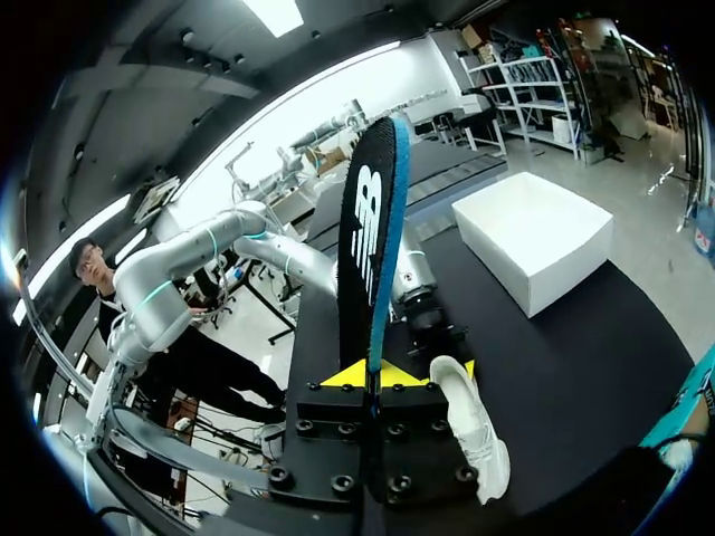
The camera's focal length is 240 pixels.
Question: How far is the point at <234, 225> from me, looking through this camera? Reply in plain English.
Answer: Seen from the camera, the point at <234, 225> lies at a depth of 0.53 m.

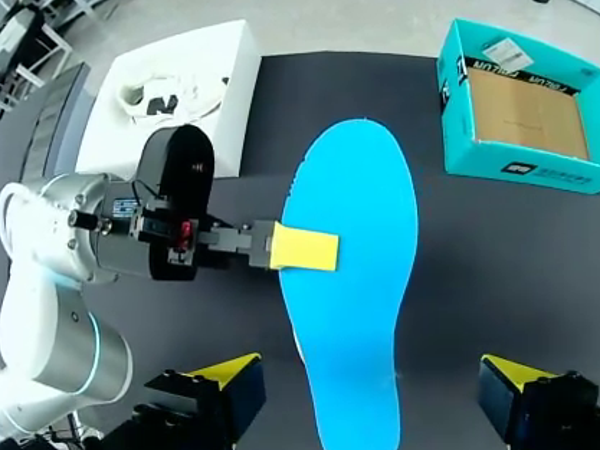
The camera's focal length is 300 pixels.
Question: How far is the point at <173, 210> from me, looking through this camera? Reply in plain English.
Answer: Seen from the camera, the point at <173, 210> lies at a depth of 0.18 m.

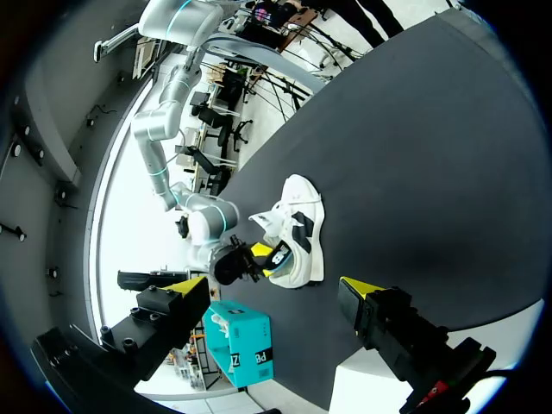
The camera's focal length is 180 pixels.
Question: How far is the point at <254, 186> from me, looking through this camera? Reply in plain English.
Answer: Seen from the camera, the point at <254, 186> lies at a depth of 0.79 m.

